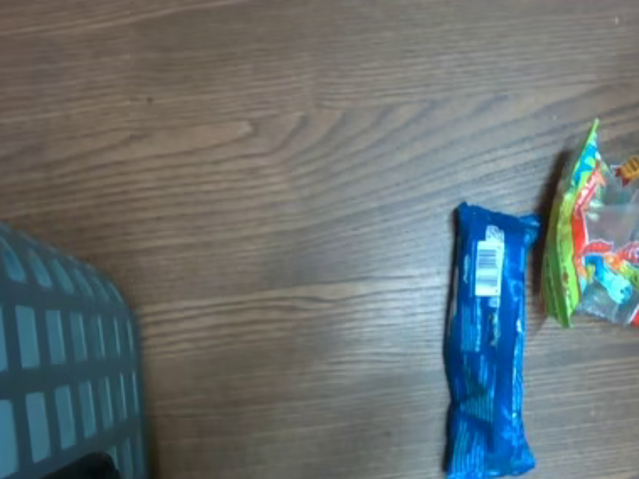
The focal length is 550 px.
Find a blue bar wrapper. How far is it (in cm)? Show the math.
Pixel: (488, 456)
Endpoints: (488, 478), (493, 214)
Span in the image = √((493 − 488)² + (478 − 214)²) = 264 px
Physical span ≈ 18.0 cm
Distance from the camera = focal length × physical span ÷ span in the image = 550 × 18.0 ÷ 264 = 37.5 cm
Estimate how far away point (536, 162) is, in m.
0.403
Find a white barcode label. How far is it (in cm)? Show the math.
Pixel: (491, 248)
Endpoints: (487, 296), (490, 241)
Span in the image = √((490 − 487)² + (296 − 241)²) = 55 px
Physical span ≈ 3.7 cm
Distance from the camera = focal length × physical span ÷ span in the image = 550 × 3.7 ÷ 55 = 37.0 cm
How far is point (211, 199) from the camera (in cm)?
38.9
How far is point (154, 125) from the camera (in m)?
0.390
